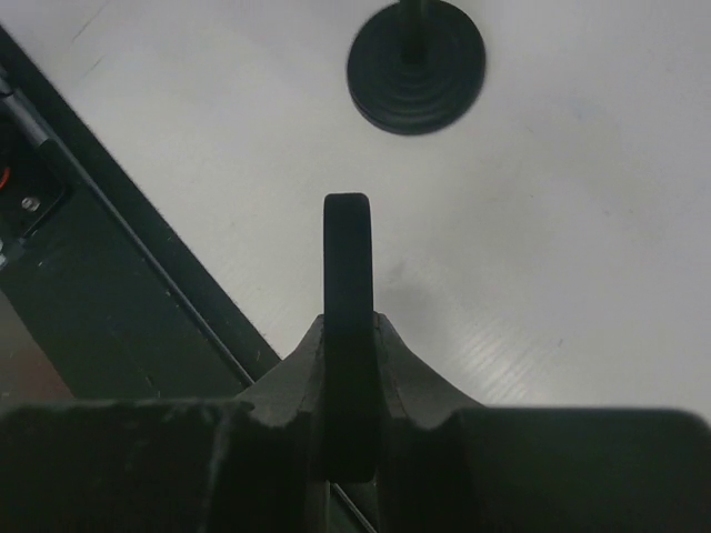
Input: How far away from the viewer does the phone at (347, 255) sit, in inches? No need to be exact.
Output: 5
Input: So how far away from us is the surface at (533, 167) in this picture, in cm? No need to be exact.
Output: 33
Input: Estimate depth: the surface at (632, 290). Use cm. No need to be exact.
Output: 31
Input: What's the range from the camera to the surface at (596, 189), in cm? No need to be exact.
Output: 32
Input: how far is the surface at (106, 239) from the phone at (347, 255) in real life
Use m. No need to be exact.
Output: 0.36
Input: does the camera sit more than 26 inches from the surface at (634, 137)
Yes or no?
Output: no
